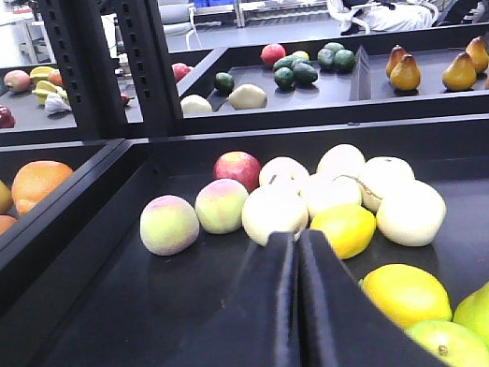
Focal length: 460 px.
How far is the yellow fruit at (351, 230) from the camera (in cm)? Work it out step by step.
True span ≈ 6.3 cm
Endpoints: (330, 208), (366, 246)
Span in the image = √((366 - 330)² + (246 - 208)²) = 52 px
Depth = focal length · true span / span in the image = 460 · 6.3 / 52 = 55.7 cm
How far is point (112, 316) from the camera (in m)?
0.522
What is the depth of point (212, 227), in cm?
63.4
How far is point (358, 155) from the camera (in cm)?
69.8
